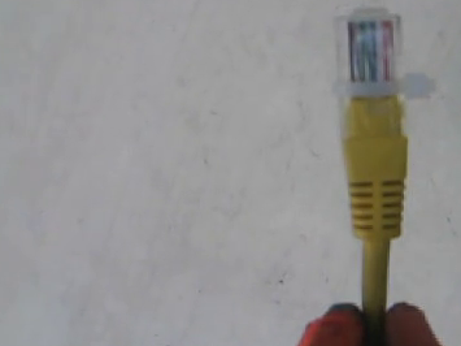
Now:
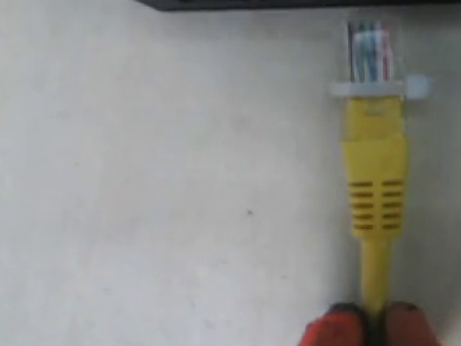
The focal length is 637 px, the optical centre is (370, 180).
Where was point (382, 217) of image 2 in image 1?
moved
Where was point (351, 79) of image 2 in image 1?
moved
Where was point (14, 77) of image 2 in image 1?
out of view
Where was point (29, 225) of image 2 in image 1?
out of view
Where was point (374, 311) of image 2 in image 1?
on the gripper
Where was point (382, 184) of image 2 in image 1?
moved
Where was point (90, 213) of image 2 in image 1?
out of view
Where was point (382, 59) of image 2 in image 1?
moved
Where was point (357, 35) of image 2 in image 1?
moved
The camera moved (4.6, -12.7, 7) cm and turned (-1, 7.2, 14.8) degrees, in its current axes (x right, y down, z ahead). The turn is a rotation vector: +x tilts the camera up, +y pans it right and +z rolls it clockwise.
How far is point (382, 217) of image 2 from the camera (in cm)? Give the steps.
Match in image 1: it moved, so can't triangulate
Depth ≈ 11.2 cm
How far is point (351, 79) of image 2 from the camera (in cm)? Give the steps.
Match in image 1: it moved, so can't triangulate
Depth ≈ 10.7 cm
